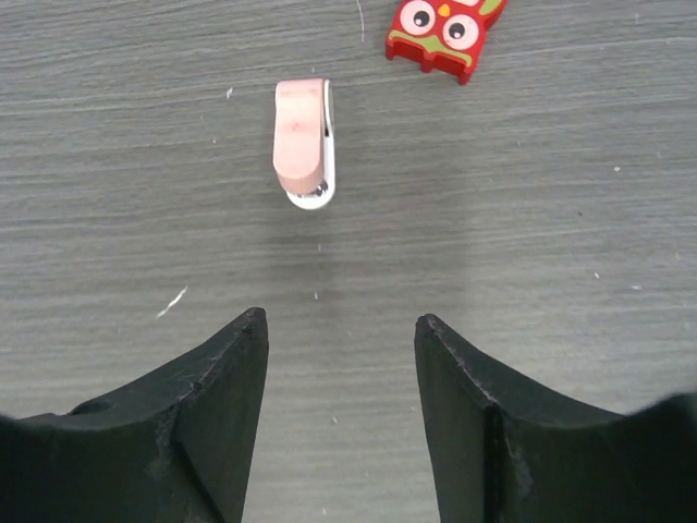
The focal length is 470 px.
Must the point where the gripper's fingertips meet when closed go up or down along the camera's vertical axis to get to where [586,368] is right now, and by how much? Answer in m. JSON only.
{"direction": "down", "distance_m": 0.038}

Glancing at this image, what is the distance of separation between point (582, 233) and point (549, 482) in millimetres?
227

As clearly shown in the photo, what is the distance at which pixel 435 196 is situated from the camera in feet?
0.845

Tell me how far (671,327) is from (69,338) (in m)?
0.337

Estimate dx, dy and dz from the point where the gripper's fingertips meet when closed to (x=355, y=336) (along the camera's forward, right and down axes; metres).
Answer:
(0.112, 0.007, 0.021)

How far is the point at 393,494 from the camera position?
0.854 ft

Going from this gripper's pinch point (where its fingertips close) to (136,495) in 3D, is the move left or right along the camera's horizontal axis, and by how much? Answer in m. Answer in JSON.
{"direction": "left", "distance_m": 0.024}

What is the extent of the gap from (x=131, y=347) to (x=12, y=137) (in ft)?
0.464

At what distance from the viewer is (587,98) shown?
25.1 cm

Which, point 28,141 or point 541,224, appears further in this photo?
point 28,141

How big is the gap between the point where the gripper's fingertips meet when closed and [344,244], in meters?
0.116

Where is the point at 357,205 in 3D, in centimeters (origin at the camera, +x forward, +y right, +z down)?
(26.1, 0.5, -3.1)

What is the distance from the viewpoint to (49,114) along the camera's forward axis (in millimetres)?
273

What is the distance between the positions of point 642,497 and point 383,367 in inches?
8.81

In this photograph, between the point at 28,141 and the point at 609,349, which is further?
the point at 28,141

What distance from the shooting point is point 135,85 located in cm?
26.9

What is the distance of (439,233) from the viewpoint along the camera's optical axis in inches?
10.14

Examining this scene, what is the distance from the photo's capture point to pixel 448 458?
0.100m

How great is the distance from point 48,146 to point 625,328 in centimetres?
34.0

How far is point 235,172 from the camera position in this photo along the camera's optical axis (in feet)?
0.870

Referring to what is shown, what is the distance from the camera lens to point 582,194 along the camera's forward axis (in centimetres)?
25.2

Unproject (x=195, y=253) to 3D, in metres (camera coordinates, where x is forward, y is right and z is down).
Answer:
(0.267, -0.087, -0.005)

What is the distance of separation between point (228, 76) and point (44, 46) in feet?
0.367

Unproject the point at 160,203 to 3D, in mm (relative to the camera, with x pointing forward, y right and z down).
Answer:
(268, -107, -33)
